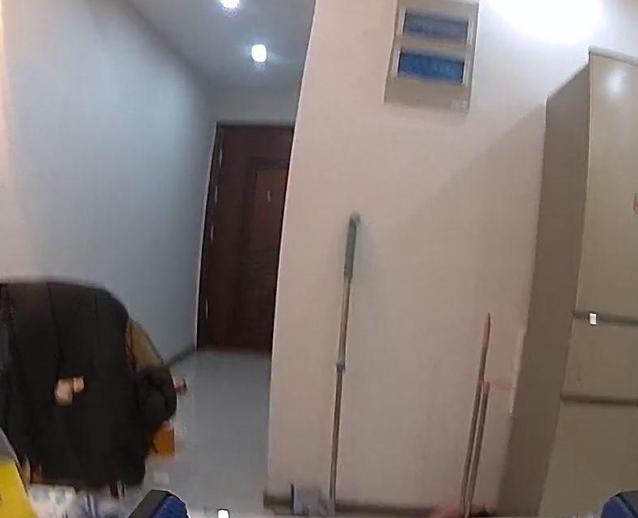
is the spot at pixel (203, 429) closer than 20 feet to the camera
(yes/no)
yes
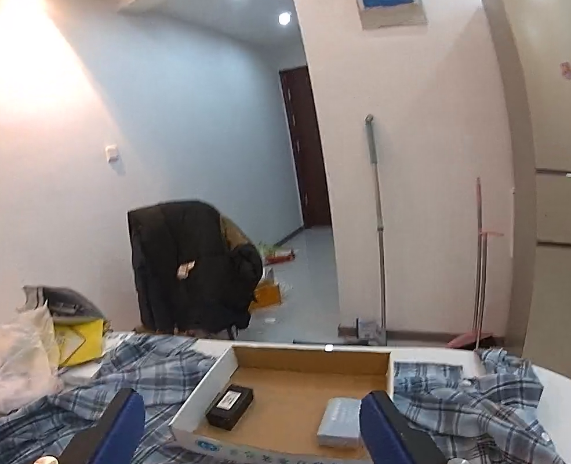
is the spot at pixel (411, 308) closer than 10 feet to the camera
(yes/no)
yes
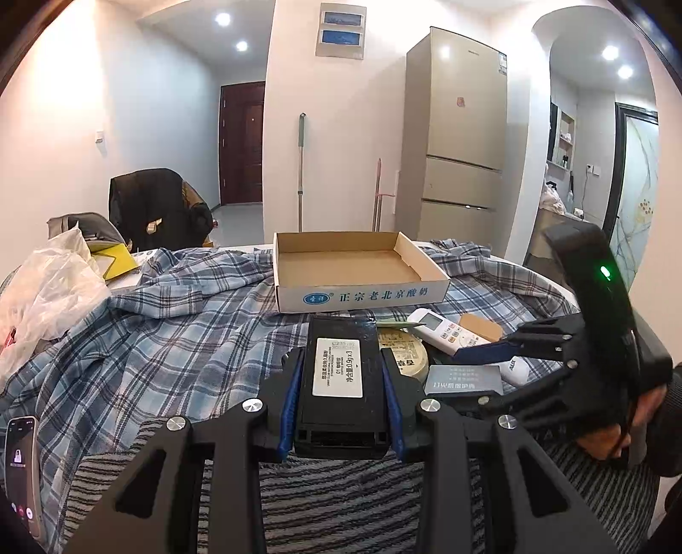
is the spot at pixel (224, 117) closer than 5 feet to the camera
(yes/no)
no
